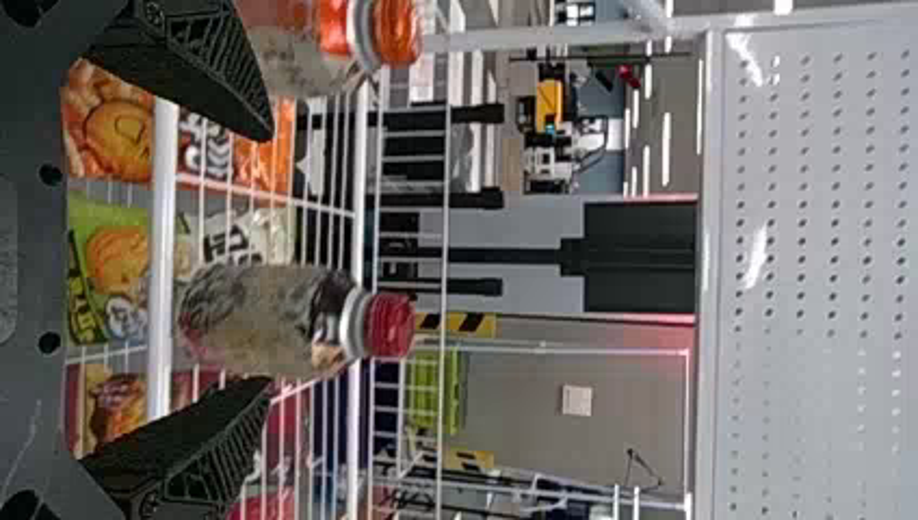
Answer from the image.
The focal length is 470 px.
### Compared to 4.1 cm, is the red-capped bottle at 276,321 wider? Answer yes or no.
yes

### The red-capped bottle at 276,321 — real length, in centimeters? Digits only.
13.2

